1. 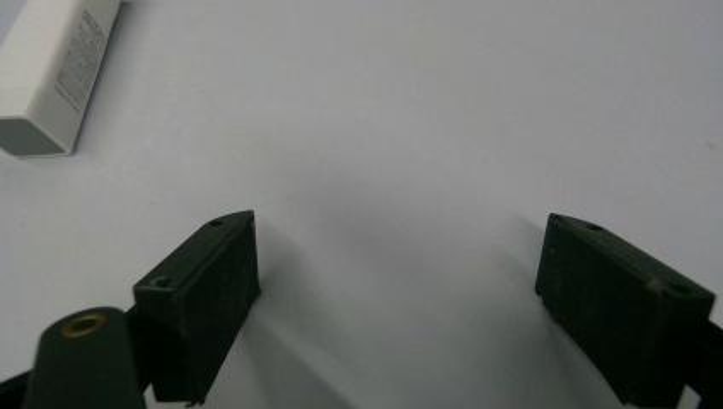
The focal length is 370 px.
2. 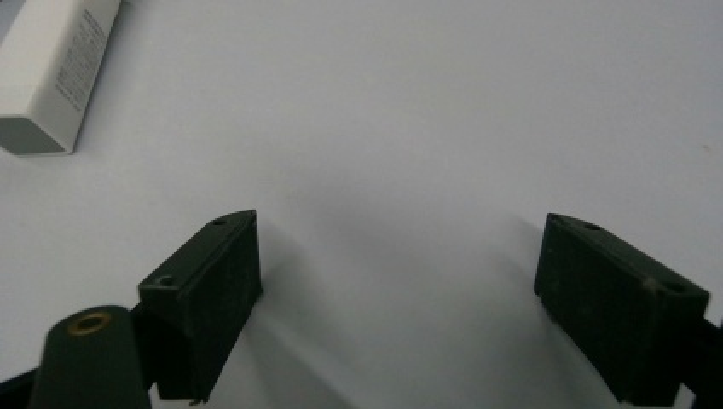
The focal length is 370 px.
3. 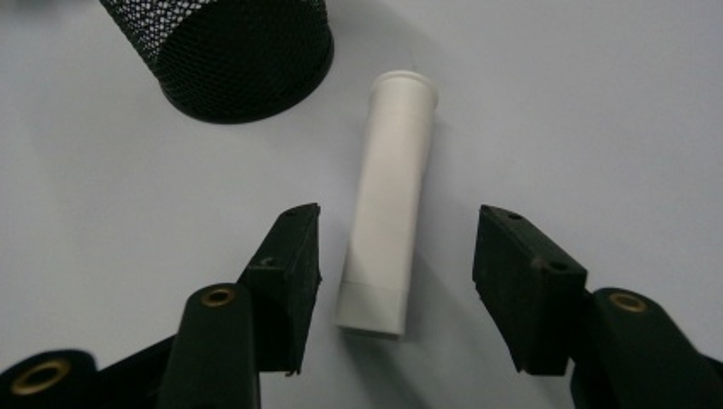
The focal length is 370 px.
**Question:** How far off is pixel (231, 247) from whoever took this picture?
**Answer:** Approx. 13.2cm.

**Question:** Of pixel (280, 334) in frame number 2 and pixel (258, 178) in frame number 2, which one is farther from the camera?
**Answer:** Pixel (258, 178) in frame number 2.

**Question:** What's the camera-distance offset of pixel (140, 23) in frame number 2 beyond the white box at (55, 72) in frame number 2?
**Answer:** Approx. 4.0cm.

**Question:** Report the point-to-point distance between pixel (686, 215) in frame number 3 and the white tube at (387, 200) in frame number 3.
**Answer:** Approx. 10.6cm.

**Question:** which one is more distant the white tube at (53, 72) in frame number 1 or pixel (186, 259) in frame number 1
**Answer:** The white tube at (53, 72) in frame number 1.

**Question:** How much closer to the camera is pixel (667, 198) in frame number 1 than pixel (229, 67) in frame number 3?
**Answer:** 2.6cm.

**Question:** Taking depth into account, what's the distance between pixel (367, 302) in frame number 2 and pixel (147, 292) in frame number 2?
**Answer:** Approx. 5.6cm.

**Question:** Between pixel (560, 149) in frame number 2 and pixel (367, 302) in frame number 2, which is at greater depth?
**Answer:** Pixel (560, 149) in frame number 2.

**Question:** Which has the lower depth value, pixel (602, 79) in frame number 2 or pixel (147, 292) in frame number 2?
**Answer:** Pixel (147, 292) in frame number 2.

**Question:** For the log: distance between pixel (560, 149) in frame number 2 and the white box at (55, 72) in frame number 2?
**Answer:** Approx. 16.5cm.

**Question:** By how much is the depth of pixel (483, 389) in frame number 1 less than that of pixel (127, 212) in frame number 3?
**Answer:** 5.3cm.

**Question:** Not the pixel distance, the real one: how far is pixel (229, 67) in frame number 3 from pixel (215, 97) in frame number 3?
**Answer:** Approx. 1.6cm.

